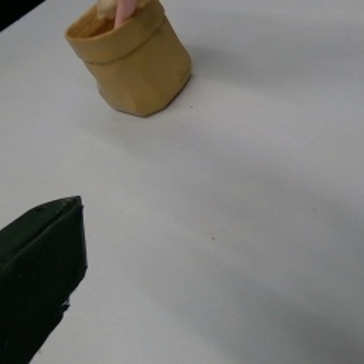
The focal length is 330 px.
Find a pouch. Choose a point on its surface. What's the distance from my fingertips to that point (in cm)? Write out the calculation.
Where the fingertips would meet: pixel (237, 207), depth ~ 11.2 cm
Pouch: pixel (132, 64), depth ~ 24.5 cm
Ahead = object depth - fingertip depth = 24.5 - 11.2 = 13.3 cm
Right of the fingertips ~ -6.7 cm
Down from the fingertips ~ -9.7 cm
Distance = sqrt(ahead**2 + right**2 + down**2) = sqrt(13.3**2 + (-6.7)**2 + (-9.7)**2) = 17.8 cm
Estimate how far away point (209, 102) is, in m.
0.272
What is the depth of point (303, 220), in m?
0.186
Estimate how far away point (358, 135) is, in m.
0.210
